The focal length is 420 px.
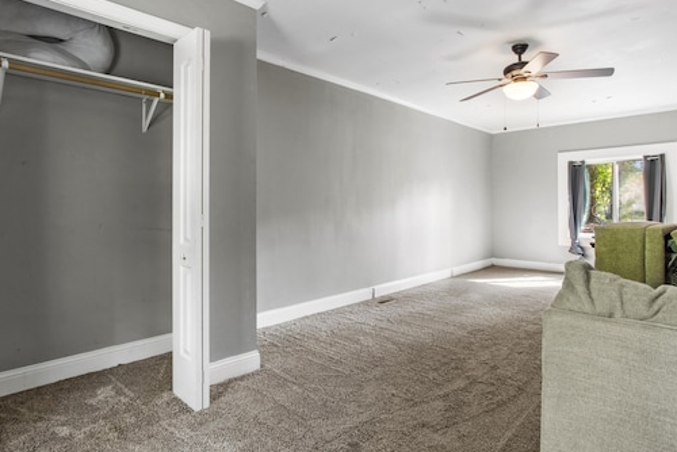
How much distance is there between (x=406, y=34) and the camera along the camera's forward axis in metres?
3.39

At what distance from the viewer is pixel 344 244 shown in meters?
4.66

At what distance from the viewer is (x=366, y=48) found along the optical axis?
12.1ft

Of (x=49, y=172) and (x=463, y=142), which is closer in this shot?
(x=49, y=172)

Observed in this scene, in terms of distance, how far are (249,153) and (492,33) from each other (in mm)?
2175

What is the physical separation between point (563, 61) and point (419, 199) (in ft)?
7.92

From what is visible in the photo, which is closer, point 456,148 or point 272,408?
point 272,408

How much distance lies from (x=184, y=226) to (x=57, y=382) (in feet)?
4.36

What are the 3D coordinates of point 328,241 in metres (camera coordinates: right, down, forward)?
(-0.11, 0.16, 4.47)

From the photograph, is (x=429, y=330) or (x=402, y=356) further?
(x=429, y=330)

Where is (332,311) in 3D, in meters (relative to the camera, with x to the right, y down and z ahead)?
(-0.06, 0.89, 4.36)

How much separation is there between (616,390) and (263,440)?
1487 mm

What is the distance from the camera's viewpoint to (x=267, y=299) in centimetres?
390

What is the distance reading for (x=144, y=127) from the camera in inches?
118

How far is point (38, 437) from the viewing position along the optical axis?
1.99m

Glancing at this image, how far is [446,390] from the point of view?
2527mm

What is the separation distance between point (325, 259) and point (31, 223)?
2.60 meters

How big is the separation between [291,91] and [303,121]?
308mm

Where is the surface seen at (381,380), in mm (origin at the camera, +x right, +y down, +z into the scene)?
(267, 974, 2662)

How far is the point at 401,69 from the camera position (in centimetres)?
424

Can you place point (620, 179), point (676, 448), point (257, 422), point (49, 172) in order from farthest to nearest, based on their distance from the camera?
point (620, 179)
point (49, 172)
point (257, 422)
point (676, 448)

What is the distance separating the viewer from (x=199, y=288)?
2250 millimetres

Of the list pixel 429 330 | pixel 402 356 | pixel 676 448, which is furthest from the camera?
pixel 429 330
